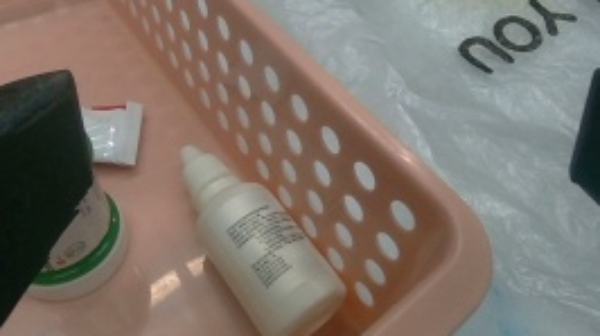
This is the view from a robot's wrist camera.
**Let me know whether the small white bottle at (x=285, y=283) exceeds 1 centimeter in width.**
Yes

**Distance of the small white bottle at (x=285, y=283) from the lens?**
0.151 meters

